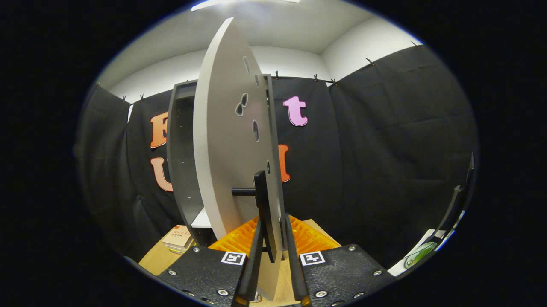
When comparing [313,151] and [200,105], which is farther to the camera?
[313,151]

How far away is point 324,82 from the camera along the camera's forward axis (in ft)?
3.458

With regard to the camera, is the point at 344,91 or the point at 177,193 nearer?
the point at 177,193

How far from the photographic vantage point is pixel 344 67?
2.886 ft

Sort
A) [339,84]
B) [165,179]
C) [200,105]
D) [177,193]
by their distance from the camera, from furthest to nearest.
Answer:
[339,84]
[165,179]
[177,193]
[200,105]

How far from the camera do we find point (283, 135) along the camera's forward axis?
1.042m

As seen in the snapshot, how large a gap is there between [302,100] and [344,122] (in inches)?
16.18

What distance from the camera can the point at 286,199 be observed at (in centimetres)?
107.6

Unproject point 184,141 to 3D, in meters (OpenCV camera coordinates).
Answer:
(-0.377, -0.082, 0.483)

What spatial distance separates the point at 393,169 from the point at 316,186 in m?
0.641

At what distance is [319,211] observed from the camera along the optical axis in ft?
3.670

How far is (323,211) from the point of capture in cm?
112.5

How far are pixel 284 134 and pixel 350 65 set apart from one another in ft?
3.098

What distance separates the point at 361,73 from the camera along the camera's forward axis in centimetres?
71.7

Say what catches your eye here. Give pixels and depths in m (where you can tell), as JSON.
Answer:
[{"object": "cabinet door", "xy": [227, 140]}, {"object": "shoe cabinet", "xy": [181, 162], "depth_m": 0.443}, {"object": "white shelf", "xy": [202, 220], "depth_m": 0.442}]

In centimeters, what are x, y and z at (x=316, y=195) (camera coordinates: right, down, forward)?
(33.1, 34.6, 110.7)

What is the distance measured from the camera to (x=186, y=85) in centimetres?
37.4

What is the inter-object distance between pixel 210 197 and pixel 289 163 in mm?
971
